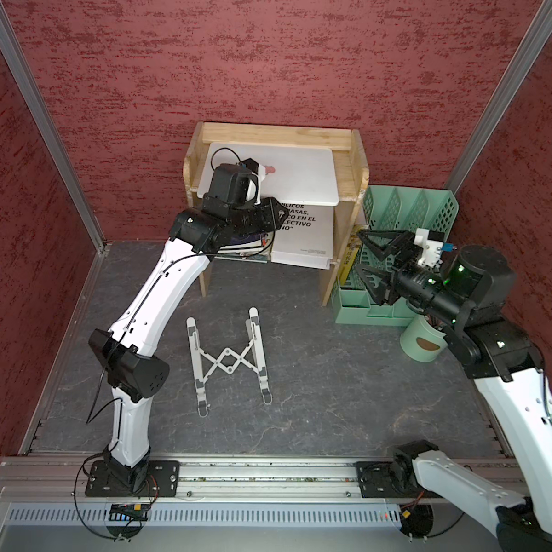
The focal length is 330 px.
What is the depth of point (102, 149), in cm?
98.7
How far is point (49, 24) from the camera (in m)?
0.75
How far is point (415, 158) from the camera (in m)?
1.01
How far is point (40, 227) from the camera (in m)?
0.92
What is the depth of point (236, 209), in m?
0.60
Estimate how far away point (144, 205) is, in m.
1.14
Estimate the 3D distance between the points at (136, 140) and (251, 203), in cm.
53.5
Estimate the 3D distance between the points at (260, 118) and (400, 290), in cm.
61.6
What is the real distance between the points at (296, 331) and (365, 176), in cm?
49.3
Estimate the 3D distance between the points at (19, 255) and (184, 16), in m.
0.68
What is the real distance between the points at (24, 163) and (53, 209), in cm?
15.8
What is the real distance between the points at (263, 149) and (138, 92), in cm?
35.6
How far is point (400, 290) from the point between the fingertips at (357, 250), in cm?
11.2
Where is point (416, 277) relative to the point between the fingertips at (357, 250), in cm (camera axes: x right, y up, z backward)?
6.0, -4.9, 9.4
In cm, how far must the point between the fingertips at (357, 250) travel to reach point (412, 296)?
13.2
